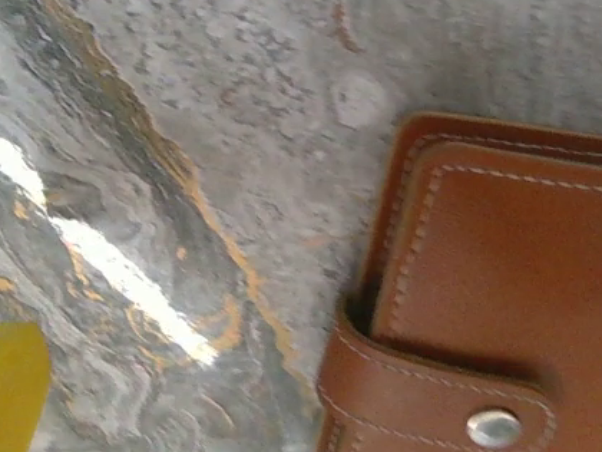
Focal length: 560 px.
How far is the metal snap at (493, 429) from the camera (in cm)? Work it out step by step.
Real size ≈ 1.0 cm
Endpoints: (467, 429), (521, 429)
Apparent size = 521 - 467 = 54 px
Distance = focal length × real size / apparent size = 560 × 1.0 / 54 = 10.4 cm
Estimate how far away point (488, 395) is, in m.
0.105
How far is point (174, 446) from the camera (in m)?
0.140
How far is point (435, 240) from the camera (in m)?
0.097
